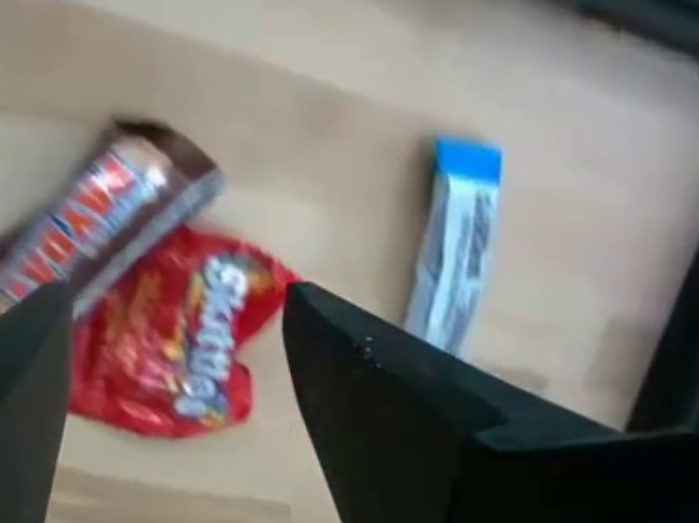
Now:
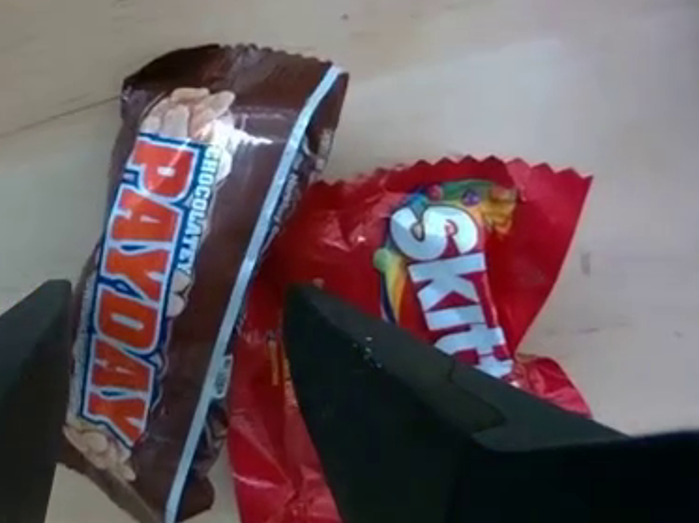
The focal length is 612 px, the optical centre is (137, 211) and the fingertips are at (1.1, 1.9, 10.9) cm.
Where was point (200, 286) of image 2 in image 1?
[110, 249]
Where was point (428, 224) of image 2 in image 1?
[225, 271]
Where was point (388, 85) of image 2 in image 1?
[239, 192]
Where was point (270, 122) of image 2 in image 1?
[178, 181]
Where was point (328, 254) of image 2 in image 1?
[169, 263]
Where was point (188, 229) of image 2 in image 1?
[116, 216]
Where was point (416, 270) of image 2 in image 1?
[209, 293]
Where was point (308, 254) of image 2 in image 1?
[159, 258]
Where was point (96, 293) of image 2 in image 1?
[47, 226]
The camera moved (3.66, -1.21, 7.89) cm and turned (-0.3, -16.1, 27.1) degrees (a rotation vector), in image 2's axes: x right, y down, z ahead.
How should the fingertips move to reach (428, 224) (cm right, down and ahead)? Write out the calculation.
In image 1: (225, 271)
Lens distortion: small
Without the rotation = (225, 271) rotated by (0.3, 16.1, -27.1) degrees = (426, 180)
Disparity in y = 180 − 224 = -44 px
Pixels from centre = 180 − 211 = -31 px
Depth = (focal length × move down − pixels from centre × move ahead) / disparity = (612 × (-1.21) − (-31) × 7.89) / (-44) = (-740.52 − (-244.59)) / (-44) = -495.93 / (-44) = 11.3 cm
Right of the camera = (x − centre x) × depth / focal length = (428 − 137) × 11.3 / 612 = 5.4 cm
Down from the camera = (y − centre y) × depth / focal length = (224 − 211) × 11.3 / 612 = 0.2 cm
From the fingertips = (right, down, depth) − fingertips = (5.4, 0.2, 11.3) − (1.1, 1.9, 10.9) = (4.3, -1.7, 0.4) cm
Between the fingers? maybe
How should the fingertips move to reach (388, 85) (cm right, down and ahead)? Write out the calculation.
In image 1: (239, 192)
Lens distortion: small, but there's too little parallax to triangulate reliably
Depth by eye ≈ 12.6 cm
Right of the camera = (x − centre x) × depth / focal length = (388 − 137) × 12.6 / 612 = 5.2 cm
Down from the camera = (y − centre y) × depth / focal length = (85 − 211) × 12.6 / 612 = -2.6 cm
From the fingertips = (right, down, depth) − fingertips = (5.2, -2.6, 12.6) − (1.1, 1.9, 10.9) = (4.1, -4.5, 1.7) cm
Between the fingers? no
